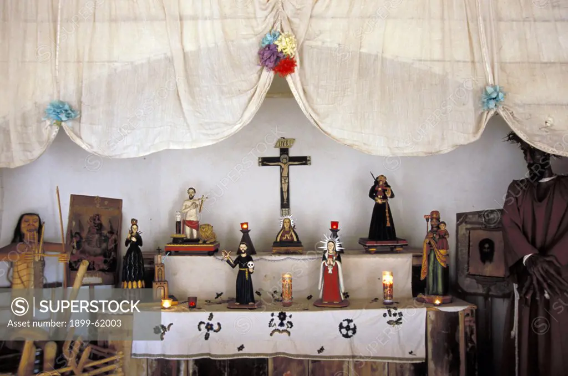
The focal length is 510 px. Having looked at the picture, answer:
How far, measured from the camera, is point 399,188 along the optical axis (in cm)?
464

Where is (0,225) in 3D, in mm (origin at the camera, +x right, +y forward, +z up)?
(-2387, 4266, -315)

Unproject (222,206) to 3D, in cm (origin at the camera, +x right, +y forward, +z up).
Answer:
(-56, 463, -16)

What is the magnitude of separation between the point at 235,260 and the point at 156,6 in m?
2.01

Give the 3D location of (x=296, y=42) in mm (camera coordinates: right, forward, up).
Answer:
(89, 3602, 1030)

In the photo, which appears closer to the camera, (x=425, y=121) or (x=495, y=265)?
(x=425, y=121)

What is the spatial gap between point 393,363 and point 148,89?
274 cm

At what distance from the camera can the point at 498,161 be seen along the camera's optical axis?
182 inches

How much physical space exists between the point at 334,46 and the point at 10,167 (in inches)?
98.9

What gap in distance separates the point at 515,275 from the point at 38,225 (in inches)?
151

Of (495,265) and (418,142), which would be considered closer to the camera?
(418,142)

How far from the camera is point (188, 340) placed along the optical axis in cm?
386

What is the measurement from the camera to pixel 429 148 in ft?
11.8

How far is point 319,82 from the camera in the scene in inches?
142

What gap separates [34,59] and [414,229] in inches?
134

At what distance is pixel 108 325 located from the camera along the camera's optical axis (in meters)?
3.86

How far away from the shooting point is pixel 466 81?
12.0 feet

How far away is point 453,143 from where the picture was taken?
11.9 ft

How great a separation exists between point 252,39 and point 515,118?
1.96m

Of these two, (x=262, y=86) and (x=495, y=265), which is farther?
(x=495, y=265)

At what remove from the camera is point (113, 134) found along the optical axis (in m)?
3.59
